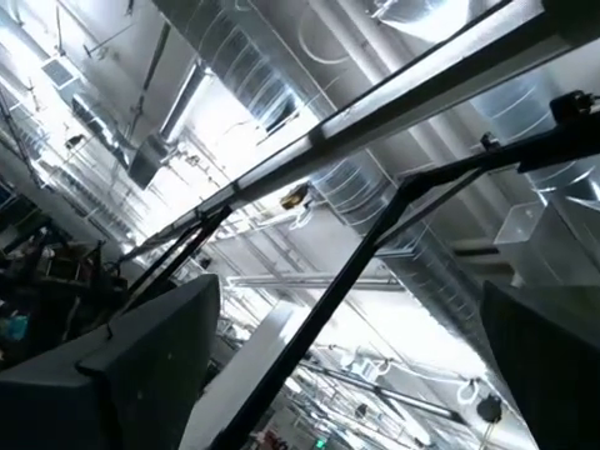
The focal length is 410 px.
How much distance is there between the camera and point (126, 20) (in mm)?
3072

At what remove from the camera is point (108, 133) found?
421.2cm

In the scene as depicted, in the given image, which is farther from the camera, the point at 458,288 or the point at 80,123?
the point at 80,123

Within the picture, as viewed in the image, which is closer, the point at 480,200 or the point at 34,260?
the point at 34,260

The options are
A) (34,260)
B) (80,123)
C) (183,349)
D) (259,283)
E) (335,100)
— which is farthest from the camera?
(259,283)

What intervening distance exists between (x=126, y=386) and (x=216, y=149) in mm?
3624

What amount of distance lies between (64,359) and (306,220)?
357.8cm

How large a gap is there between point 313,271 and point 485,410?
209.1 centimetres

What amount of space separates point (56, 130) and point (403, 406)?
488.8 cm

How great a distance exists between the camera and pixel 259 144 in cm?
298.4

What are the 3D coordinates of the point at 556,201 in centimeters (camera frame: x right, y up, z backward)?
(132.4, 11.9, -200.7)

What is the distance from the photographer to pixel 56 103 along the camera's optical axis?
4.28m

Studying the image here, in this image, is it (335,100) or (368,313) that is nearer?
(335,100)

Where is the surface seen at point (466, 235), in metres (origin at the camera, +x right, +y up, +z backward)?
(1.184, -0.076, -2.806)

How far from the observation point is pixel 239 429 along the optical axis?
0.74 metres

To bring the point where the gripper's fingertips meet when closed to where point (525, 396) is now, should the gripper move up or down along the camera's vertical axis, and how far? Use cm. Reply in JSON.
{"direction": "down", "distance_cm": 1.8}

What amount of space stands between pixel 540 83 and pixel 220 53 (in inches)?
63.90

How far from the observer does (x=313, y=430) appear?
4469 millimetres

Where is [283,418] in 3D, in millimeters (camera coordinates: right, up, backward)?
(-178, -2093, -4364)

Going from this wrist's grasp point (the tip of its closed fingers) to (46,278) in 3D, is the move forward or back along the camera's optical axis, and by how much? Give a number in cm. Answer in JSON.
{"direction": "forward", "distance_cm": 48.5}

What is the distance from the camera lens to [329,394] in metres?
4.66

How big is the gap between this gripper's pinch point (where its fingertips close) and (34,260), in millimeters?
613

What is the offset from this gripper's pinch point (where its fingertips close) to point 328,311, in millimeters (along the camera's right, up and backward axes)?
(46, -168, -766)

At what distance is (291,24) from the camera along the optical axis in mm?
2279

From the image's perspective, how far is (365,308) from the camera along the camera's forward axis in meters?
3.95

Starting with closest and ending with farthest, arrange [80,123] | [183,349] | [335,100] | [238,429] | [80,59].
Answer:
[183,349] → [238,429] → [335,100] → [80,59] → [80,123]

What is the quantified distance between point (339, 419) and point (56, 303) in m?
4.56
